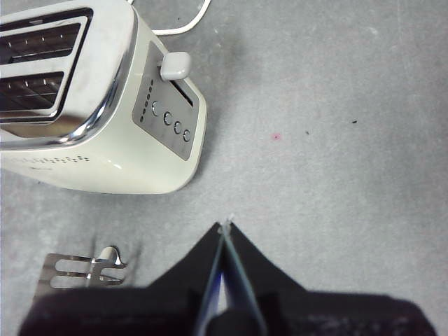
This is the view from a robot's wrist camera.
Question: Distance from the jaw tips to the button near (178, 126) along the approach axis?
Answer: ~20.9 centimeters

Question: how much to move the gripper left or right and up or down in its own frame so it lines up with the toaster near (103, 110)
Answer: 9.7 centimeters to the left / 2.5 centimeters up

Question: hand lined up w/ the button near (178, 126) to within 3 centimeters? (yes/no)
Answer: No

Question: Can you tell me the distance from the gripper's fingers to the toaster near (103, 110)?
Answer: ~16.3 centimeters

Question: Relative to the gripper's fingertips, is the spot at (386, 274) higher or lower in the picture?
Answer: Lower

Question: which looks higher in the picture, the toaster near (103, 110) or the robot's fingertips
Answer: The toaster near (103, 110)

